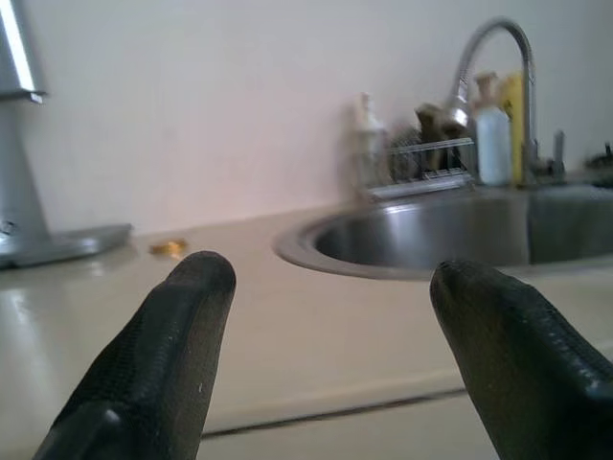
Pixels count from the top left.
In the actual world, pixel <304, 275> is how far from pixel <342, 127>?

0.417 m

Need depth of pixel <519, 38> from the camera.

0.574 m

How far does pixel <496, 153> lie from the point of view of this shot?

0.667 m

